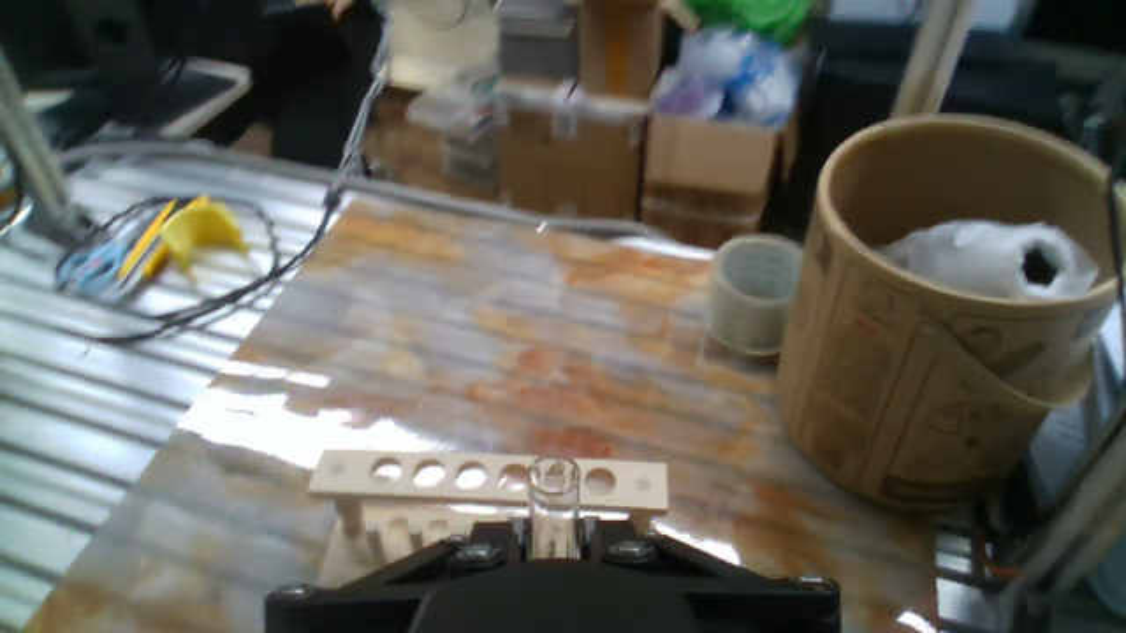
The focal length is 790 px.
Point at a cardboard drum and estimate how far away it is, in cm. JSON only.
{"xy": [928, 370], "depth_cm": 50.9}
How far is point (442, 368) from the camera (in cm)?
71.0
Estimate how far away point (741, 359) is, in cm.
72.3
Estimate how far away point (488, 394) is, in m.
0.689
